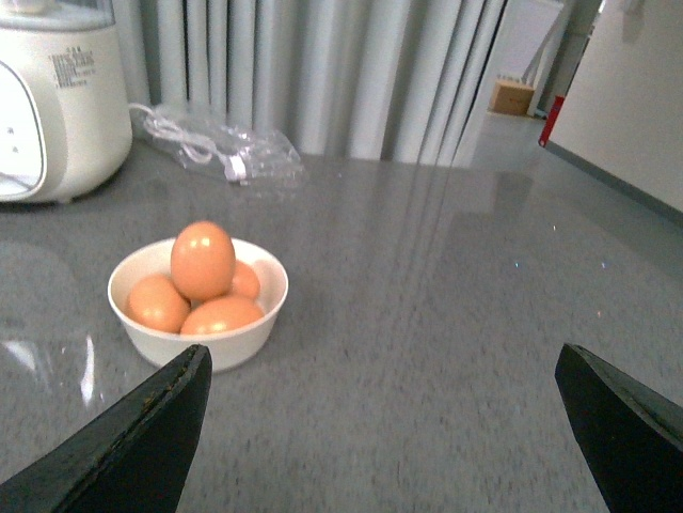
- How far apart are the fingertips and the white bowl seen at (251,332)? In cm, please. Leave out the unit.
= 17.9
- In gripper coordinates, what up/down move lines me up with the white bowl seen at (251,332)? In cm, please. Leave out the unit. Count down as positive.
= 10.2
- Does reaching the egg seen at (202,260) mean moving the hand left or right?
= left
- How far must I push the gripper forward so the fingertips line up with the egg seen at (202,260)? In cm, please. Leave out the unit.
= 16.2
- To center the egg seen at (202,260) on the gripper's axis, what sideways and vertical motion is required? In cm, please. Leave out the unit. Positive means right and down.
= [-9.9, 6.7]
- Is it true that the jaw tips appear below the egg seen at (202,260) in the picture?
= yes
